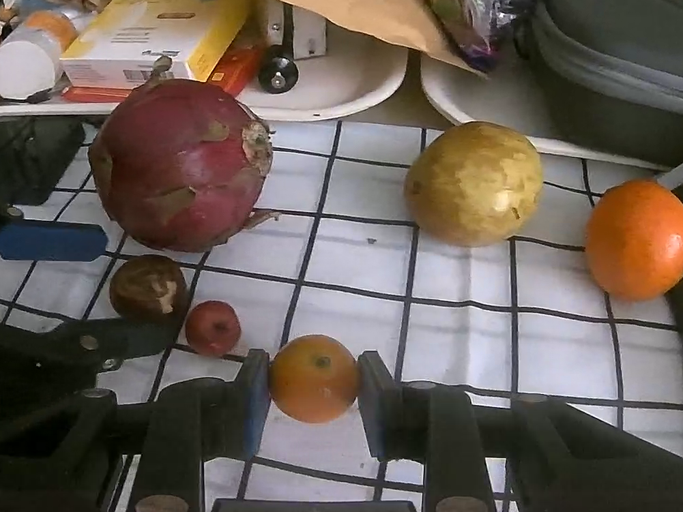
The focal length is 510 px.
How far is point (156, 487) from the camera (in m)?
0.061
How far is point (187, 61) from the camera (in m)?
0.286
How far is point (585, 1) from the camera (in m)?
0.226
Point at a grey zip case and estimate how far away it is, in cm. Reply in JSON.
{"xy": [660, 66], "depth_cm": 18.7}
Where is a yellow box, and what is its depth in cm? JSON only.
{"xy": [154, 38], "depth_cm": 30.2}
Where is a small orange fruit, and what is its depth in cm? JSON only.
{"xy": [312, 378], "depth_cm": 12.5}
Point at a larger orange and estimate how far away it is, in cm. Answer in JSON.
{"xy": [639, 238], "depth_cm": 17.3}
